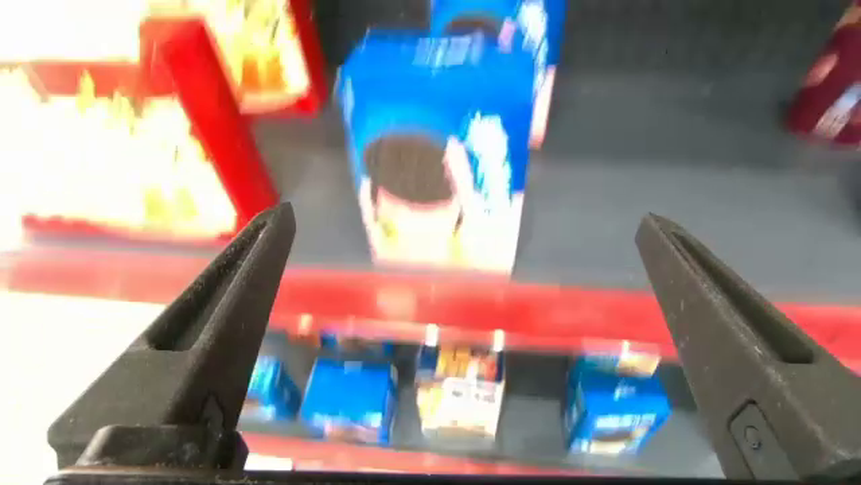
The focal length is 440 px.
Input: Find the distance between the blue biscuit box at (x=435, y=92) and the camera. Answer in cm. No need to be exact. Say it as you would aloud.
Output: twenty-one centimetres
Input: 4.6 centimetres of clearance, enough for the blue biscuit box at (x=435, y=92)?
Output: no
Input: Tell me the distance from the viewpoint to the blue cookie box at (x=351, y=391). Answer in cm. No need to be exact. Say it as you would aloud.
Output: sixty-one centimetres
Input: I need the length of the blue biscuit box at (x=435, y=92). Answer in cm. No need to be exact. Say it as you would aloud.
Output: fourteen centimetres
